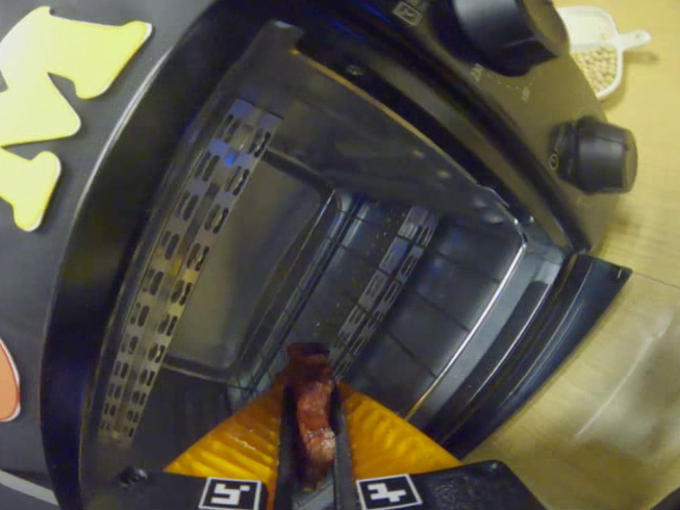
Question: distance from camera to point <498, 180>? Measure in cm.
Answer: Around 11.8 centimetres.

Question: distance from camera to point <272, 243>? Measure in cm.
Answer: Around 27.8 centimetres.

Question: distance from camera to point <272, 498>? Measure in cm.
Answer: Around 6.1 centimetres.

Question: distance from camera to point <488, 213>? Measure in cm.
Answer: Around 15.0 centimetres.

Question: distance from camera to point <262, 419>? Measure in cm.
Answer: Around 10.3 centimetres.

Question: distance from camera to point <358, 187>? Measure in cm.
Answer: Around 24.7 centimetres.

